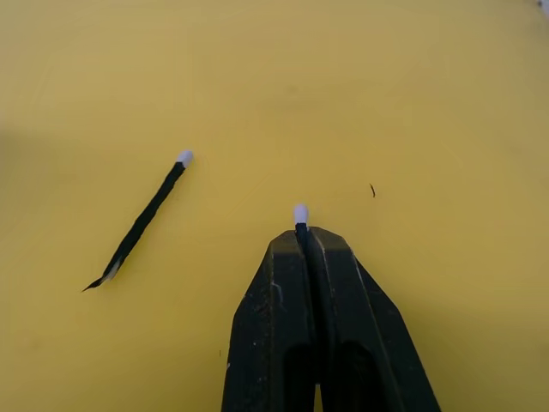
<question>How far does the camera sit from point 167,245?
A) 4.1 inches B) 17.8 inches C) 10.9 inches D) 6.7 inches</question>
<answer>A</answer>
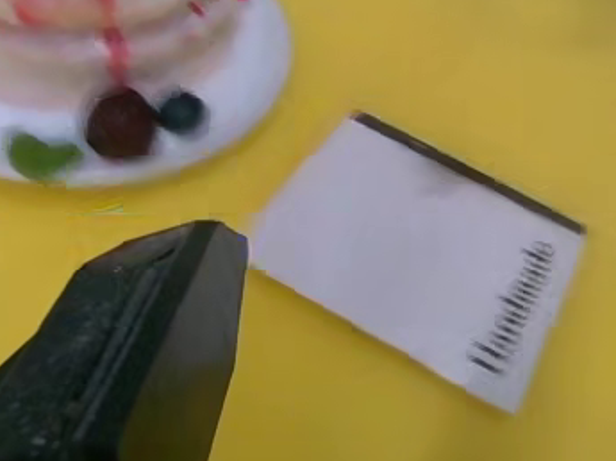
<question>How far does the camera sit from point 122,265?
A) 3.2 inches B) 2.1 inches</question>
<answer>A</answer>
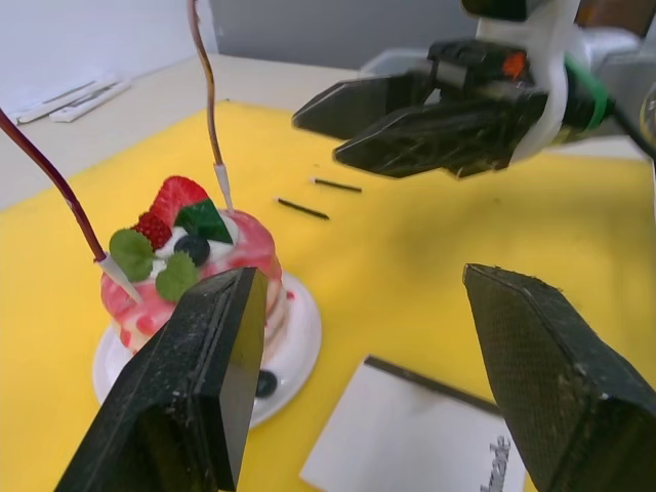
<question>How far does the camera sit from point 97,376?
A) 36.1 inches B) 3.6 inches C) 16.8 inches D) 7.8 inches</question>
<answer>D</answer>
